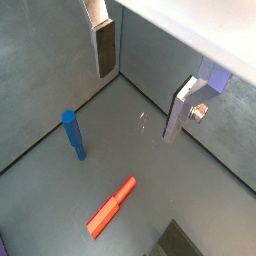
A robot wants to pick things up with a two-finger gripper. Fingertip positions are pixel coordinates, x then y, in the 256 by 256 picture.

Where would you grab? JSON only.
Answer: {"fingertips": [[61, 138], [85, 125]]}

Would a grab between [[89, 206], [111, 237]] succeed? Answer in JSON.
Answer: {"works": true}

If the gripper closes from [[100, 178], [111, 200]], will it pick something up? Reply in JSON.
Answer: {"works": false, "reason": "finger_hits_object"}

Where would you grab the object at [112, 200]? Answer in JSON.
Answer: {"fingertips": [[106, 194], [121, 218]]}

